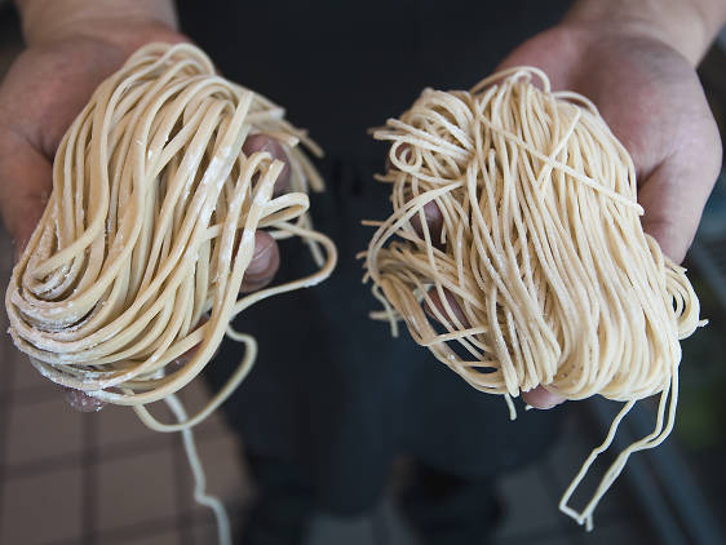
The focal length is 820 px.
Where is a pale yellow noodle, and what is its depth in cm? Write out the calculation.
Pixel: (528, 253)
Opposite edges: (424, 94), (656, 443)
Apparent span = sqrt((656 - 424)**2 + (443 - 94)**2) = 419 px
Actual span ~ 18.5 cm
Depth = focal length * actual span / apparent span = 820 * 18.5 / 419 = 36.2 cm
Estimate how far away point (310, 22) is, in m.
0.47
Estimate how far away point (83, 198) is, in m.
0.36
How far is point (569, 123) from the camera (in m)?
0.37
